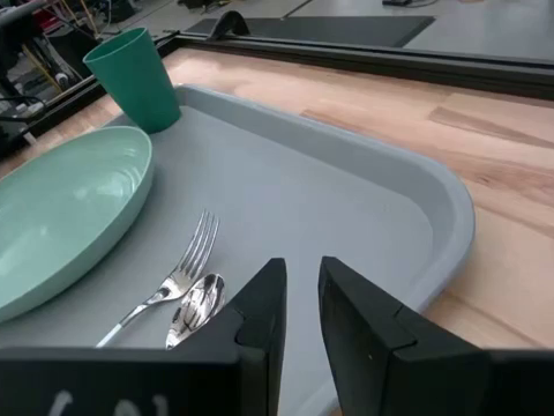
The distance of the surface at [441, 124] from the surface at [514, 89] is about 5.9 centimetres.
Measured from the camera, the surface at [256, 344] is 6.0 centimetres away.
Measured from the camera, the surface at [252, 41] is 56.1 centimetres away.
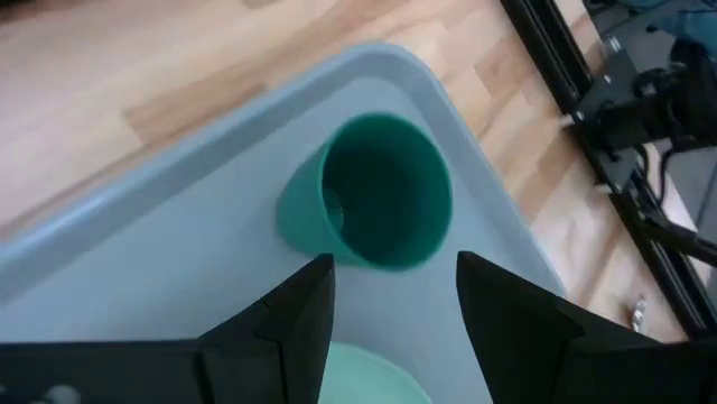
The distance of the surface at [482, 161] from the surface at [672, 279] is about 40.5 centimetres.
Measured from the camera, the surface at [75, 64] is 20.8 centimetres away.
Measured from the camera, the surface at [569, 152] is 46.2 centimetres away.
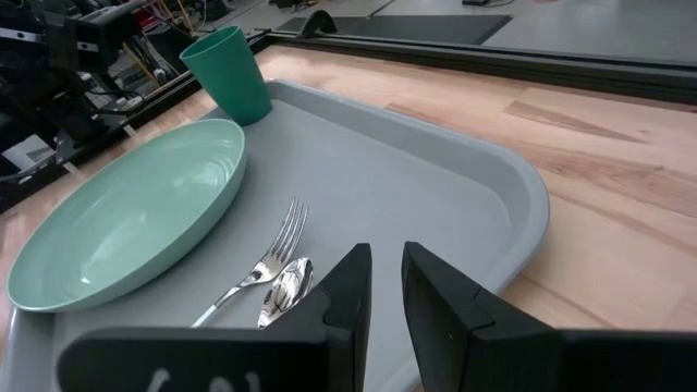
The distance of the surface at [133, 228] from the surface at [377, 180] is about 26.5 centimetres.
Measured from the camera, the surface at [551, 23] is 235.3 centimetres away.
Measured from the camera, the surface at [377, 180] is 29.4 centimetres away.
